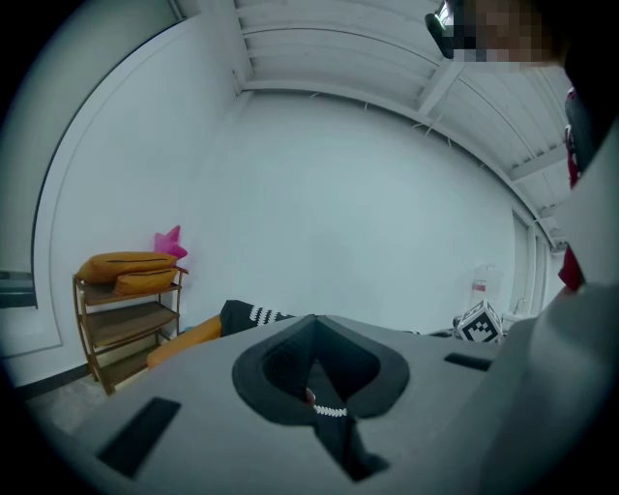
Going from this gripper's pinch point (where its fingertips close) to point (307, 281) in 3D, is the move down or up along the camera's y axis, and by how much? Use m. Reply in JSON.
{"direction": "down", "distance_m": 0.204}

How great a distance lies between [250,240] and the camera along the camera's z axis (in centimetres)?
100.5

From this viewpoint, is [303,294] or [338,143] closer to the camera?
[303,294]

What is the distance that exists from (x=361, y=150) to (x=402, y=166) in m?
0.402

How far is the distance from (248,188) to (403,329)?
165.2 centimetres

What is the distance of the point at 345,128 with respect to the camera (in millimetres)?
1120

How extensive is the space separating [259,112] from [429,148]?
1.805 meters

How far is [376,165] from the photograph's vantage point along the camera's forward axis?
1.081 metres

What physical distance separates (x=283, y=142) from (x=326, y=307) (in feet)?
4.480

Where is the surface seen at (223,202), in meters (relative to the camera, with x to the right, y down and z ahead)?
(-0.702, -0.332, 1.032)

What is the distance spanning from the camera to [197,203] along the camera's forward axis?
1.029 m

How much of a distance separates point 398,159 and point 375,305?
49.92 inches

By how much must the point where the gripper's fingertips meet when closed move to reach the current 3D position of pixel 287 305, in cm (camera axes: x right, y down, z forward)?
(-17.9, 37.5, 84.8)

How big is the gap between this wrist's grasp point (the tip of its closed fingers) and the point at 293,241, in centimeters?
91.2

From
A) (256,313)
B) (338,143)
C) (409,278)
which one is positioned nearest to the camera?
(256,313)

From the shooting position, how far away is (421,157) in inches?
43.52

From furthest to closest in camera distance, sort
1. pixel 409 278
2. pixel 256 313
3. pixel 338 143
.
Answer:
1. pixel 338 143
2. pixel 409 278
3. pixel 256 313

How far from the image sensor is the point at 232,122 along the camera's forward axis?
1.115m

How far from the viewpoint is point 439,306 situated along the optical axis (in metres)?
0.959

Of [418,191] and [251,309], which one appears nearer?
[251,309]

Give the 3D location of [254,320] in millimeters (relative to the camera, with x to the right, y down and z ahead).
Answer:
(-383, 509, 870)

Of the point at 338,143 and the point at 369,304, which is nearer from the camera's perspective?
the point at 369,304

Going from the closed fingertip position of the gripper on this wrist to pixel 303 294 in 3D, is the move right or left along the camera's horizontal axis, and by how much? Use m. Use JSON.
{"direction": "left", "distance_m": 0.072}

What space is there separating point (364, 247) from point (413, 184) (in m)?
0.748

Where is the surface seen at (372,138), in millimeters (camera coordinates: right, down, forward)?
(553, -972, 1112)

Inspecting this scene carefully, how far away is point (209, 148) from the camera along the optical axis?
107.8 centimetres

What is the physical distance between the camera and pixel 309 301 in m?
0.964
